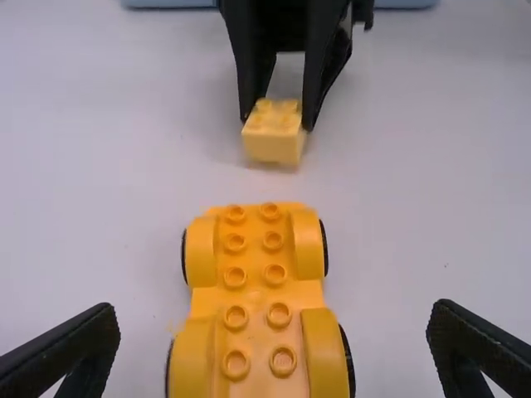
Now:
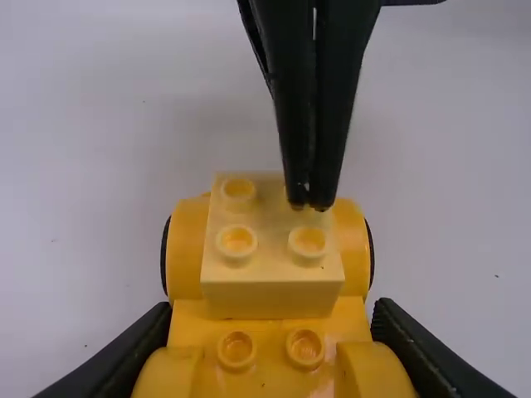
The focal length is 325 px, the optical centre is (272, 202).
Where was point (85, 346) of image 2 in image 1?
[151, 316]
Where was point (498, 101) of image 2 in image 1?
[476, 123]
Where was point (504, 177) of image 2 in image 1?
[471, 190]
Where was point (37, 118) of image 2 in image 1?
[102, 150]
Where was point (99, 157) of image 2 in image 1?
[150, 181]
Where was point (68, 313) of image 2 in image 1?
[138, 295]
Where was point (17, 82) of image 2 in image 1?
[83, 120]
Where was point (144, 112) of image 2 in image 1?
[182, 142]
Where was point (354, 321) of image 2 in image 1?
moved
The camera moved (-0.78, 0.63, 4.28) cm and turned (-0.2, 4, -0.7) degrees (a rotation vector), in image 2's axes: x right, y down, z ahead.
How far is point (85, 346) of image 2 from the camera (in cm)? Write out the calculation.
Match in image 1: (151, 316)
Lens distortion: small
Corrected for the turn = (151, 316) rotated by (0.2, -4, 0.7) degrees = (123, 316)
Parallax in x = 123 - 85 = 38 px
Pixels from centre = 123 - 272 = -149 px
Depth = (focal length * move right - pixels from centre * move ahead) / parallax = (325 * (-0.78) - (-149) * 4.28) / 38 = (-253.5 - (-637.72)) / 38 = 384.22 / 38 = 10.1 cm
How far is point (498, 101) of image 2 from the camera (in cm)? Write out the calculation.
Match in image 1: (476, 123)
Lens distortion: small
Corrected for the turn = (476, 123) rotated by (0.2, -4, 0.7) degrees = (447, 127)
Parallax in x = 447 - 498 = -51 px
Pixels from centre = 447 - 272 = 175 px
Depth = (focal length * move right - pixels from centre * move ahead) / parallax = (325 * (-0.78) - 175 * 4.28) / (-51) = (-253.5 - 749) / (-51) = -1002.5 / (-51) = 19.7 cm
